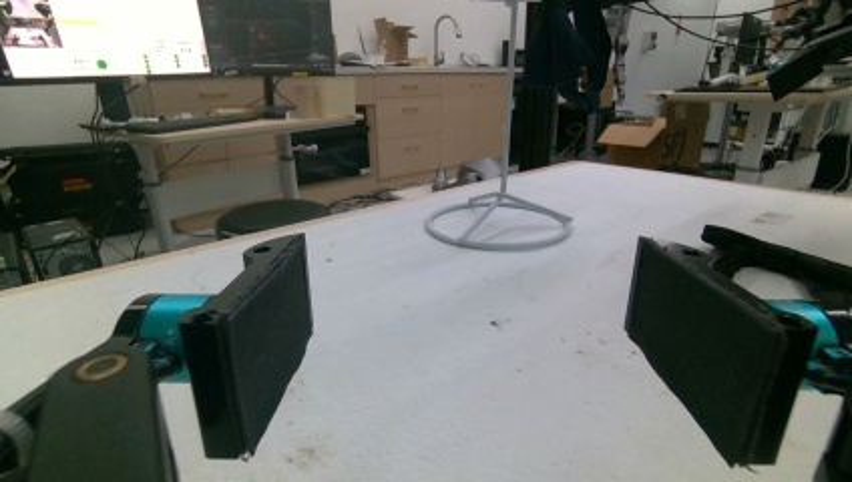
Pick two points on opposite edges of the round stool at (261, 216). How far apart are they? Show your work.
True size: about 30.0 cm
Edges: (216, 226), (320, 203)
Size in pixels = sqrt((320 - 216)^2 + (226 - 203)^2) = 107 px
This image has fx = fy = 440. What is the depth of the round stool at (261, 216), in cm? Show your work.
Distance from the camera = focal length * true size / size in pixels = 440 * 30.0 / 107 = 123.4 cm
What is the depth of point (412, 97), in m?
3.077
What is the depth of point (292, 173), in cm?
199.0
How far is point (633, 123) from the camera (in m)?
2.303
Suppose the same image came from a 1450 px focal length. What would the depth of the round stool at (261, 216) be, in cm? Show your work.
Distance from the camera = focal length * true size / size in pixels = 1450 * 30.0 / 107 = 406.5 cm
